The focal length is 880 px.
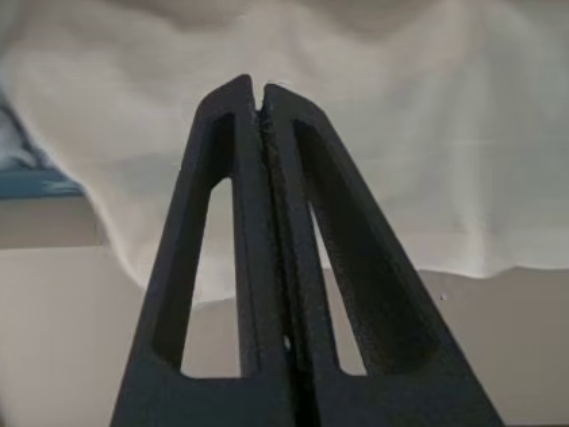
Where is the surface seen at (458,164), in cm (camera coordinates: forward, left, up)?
(95.3, -18.0, 5.4)

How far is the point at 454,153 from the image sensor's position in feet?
3.12

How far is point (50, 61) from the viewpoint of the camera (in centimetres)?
94.0

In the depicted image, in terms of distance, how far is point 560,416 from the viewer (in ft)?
4.01

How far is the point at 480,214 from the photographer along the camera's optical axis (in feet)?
3.15

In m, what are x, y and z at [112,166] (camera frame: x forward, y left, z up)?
(0.959, 0.192, 0.053)

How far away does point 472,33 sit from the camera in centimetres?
91.4

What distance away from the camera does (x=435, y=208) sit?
0.97m

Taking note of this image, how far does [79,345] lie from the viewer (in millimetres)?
1082

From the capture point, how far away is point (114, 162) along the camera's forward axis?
96.0 centimetres

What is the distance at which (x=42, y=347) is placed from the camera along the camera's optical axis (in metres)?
1.08

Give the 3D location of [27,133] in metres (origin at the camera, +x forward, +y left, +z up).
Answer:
(1.016, 0.307, 0.096)
